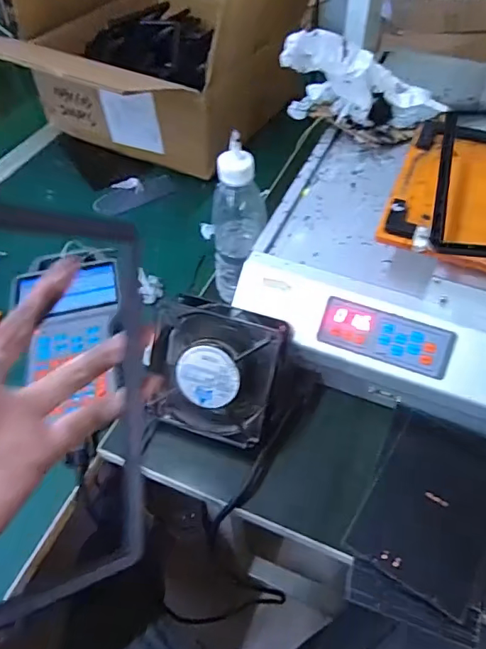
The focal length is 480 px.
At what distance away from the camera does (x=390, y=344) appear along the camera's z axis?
0.418 m

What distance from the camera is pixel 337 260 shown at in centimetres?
45.9

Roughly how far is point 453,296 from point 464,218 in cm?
7.2

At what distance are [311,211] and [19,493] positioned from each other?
15.12 inches

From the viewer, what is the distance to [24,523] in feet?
1.437

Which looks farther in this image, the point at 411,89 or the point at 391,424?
the point at 411,89

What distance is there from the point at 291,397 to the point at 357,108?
35.6 cm

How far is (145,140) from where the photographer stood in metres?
0.747

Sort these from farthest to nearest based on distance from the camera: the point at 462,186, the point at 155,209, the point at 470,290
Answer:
the point at 155,209, the point at 462,186, the point at 470,290

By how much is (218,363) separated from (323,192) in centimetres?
23.4

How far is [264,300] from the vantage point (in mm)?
451

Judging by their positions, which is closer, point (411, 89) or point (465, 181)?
point (465, 181)

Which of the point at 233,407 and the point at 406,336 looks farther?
the point at 233,407

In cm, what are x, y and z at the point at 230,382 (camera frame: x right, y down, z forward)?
(-1.1, 5.2, 43.2)

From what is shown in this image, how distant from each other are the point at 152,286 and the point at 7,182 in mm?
359

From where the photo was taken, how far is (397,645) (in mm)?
509

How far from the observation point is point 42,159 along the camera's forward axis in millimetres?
812

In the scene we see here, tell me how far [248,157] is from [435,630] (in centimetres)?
42.9

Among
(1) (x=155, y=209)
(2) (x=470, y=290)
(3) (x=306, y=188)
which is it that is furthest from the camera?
(1) (x=155, y=209)

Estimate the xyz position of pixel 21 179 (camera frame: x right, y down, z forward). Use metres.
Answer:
(-0.347, -0.230, 0.772)

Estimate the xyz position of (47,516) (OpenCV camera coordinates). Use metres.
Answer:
(-0.178, 0.176, 0.449)

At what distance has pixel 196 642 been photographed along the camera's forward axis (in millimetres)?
998

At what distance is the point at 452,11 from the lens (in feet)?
4.919
